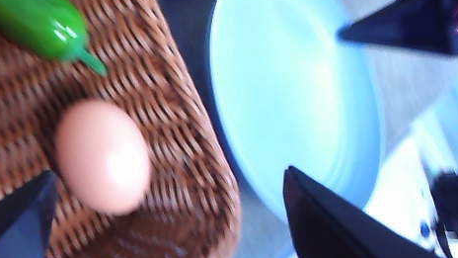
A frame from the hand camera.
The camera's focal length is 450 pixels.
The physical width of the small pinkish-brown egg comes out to 45 millimeters.
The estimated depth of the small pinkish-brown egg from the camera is 211 millimeters.
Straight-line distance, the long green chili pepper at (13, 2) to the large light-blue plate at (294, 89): 264 millimeters.
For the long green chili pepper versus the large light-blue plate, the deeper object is the large light-blue plate.
